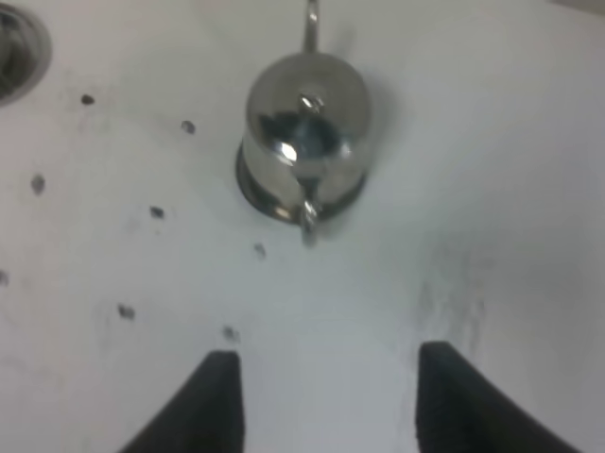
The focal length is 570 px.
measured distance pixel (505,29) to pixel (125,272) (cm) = 34.9
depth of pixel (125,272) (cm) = 39.3
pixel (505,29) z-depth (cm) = 46.8
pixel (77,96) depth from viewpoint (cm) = 43.2
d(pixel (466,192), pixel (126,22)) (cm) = 29.3
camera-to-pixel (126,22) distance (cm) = 45.4
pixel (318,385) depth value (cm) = 37.6
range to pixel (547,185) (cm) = 42.7
